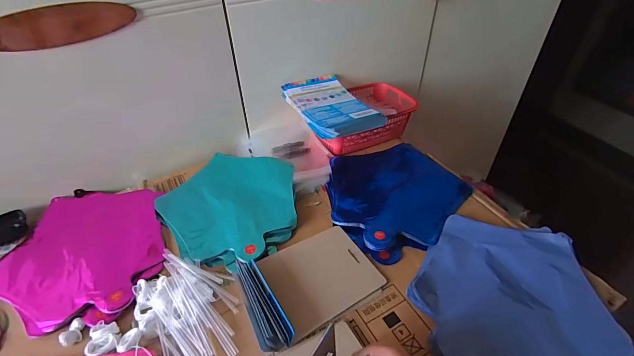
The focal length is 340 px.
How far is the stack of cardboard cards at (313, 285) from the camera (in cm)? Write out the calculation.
Opposite edges: (289, 344), (386, 281)
Actual span ≈ 15.2 cm
Span in pixels = sqrt((386 - 289)^2 + (344 - 281)^2) = 116 px
Distance from the camera = focal length * actual span / span in pixels = 340 * 15.2 / 116 = 44.6 cm
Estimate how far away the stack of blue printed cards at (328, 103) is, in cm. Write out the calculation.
Opposite edges: (281, 86), (386, 122)
Actual span ≈ 21.1 cm
Span in pixels = sqrt((386 - 281)^2 + (122 - 86)^2) = 111 px
Distance from the camera = focal length * actual span / span in pixels = 340 * 21.1 / 111 = 64.6 cm
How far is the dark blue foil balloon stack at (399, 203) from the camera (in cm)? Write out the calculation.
Opposite edges: (330, 160), (439, 238)
Actual span ≈ 23.5 cm
Span in pixels = sqrt((439 - 330)^2 + (238 - 160)^2) = 134 px
Distance from the camera = focal length * actual span / span in pixels = 340 * 23.5 / 134 = 59.6 cm
